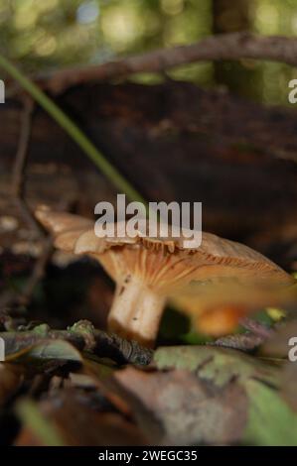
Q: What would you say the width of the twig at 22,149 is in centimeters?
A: 0.5 cm.
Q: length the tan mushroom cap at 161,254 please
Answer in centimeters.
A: 8.8 cm.
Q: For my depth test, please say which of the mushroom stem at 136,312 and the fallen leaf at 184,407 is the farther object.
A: The mushroom stem.
